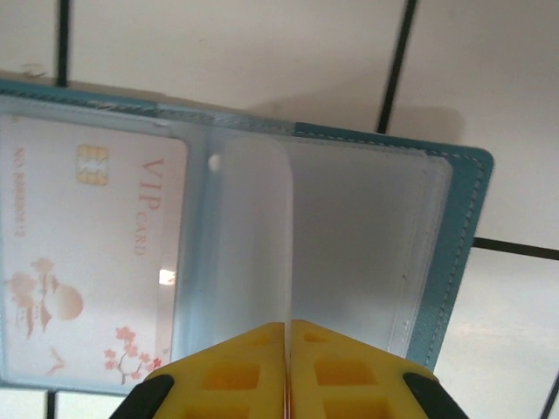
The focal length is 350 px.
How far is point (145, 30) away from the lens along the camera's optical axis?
101 mm

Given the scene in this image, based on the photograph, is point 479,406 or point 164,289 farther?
point 479,406

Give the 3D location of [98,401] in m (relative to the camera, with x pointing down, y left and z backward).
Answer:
(0.072, 0.069, -0.130)

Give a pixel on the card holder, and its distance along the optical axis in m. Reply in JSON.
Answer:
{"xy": [454, 236], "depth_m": 0.117}

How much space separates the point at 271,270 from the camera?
11.5 centimetres

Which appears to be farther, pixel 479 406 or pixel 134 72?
pixel 479 406

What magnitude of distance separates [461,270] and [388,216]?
0.112 ft

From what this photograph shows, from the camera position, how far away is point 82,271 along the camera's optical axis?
10.9 centimetres

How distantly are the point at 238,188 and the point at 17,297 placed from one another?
3.14 inches

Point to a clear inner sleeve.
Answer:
(254, 236)

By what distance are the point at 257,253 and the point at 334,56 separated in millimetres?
67

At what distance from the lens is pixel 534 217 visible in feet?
0.406

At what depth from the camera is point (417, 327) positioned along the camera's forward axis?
0.124 metres

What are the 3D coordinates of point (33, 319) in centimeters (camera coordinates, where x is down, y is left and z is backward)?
(3.5, 8.1, -11.3)

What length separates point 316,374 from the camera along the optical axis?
0.216 ft

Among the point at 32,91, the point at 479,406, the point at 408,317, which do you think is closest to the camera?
the point at 32,91

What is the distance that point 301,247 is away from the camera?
115 mm

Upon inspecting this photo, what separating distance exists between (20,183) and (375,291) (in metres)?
0.118

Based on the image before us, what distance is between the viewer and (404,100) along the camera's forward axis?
0.363ft
